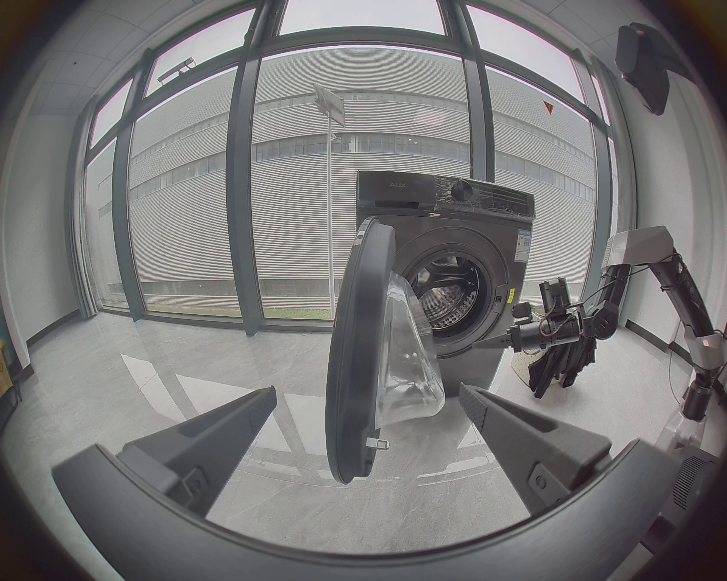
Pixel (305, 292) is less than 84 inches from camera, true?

yep

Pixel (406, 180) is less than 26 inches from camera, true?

yep

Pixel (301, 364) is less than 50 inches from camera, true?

yep

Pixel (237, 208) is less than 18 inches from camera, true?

nope

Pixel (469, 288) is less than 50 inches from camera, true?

yep

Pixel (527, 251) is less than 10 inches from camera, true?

nope

